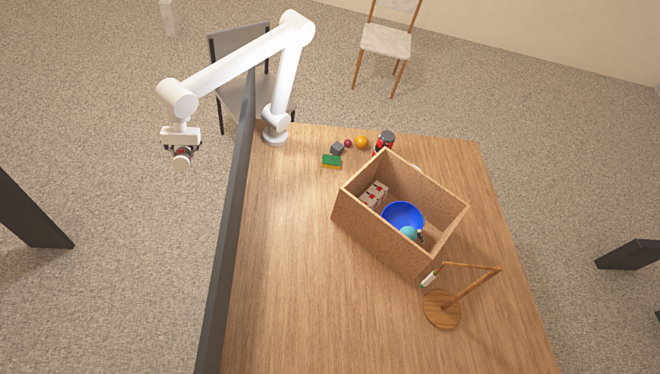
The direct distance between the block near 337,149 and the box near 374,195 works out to 30 cm.
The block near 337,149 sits 160 cm from the camera.
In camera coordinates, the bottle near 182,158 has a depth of 117 cm.
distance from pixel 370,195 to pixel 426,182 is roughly 23 cm
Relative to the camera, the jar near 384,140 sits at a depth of 154 cm.
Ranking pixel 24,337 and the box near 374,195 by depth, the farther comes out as pixel 24,337.
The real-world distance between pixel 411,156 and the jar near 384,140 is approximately 24 cm.
